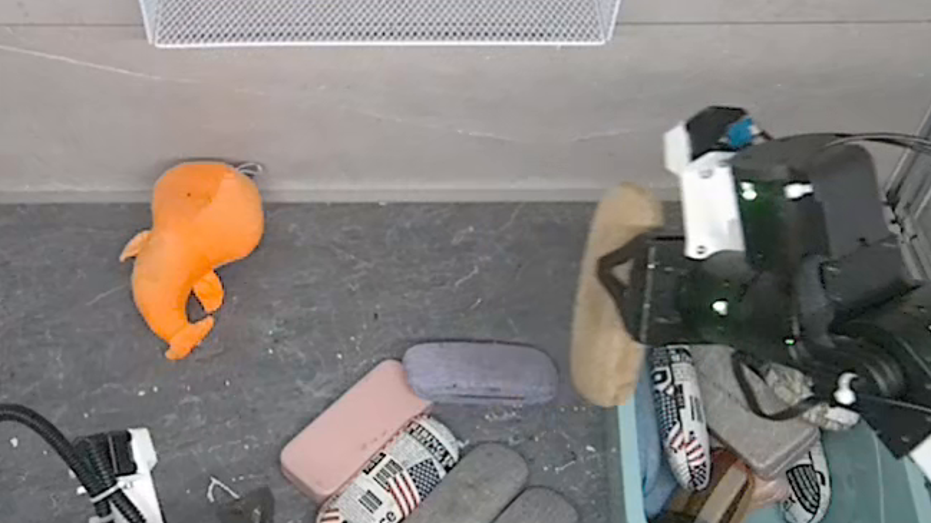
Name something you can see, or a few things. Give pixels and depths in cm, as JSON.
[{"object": "newspaper print case", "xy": [806, 493], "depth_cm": 92.6}, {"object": "newspaper print case", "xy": [805, 490], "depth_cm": 92.7}, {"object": "plaid brown glasses case", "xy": [670, 519], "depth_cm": 92.3}, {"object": "grey fabric glasses case", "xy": [481, 479], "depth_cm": 96.2}, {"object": "orange plush whale toy", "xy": [207, 214], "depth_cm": 111.0}, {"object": "newspaper case under pink", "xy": [349, 520], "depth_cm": 92.9}]
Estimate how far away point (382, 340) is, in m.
1.107
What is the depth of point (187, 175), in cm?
114.7
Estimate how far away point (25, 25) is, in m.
1.087
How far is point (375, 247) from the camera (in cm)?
119.0
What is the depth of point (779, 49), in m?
1.108
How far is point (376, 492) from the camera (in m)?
0.948
